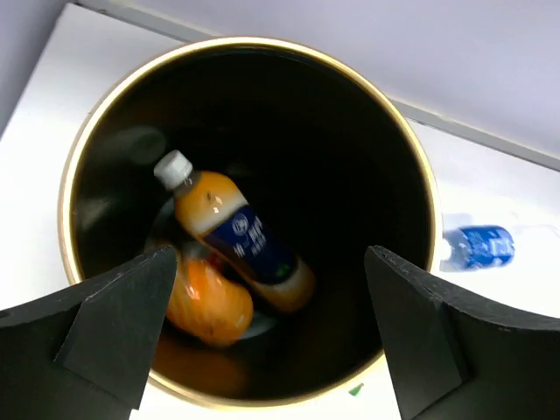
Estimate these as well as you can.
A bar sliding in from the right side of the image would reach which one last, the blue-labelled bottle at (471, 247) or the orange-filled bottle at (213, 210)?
the orange-filled bottle
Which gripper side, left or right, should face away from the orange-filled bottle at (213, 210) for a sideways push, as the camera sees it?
right
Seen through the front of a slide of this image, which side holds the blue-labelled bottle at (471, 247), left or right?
right
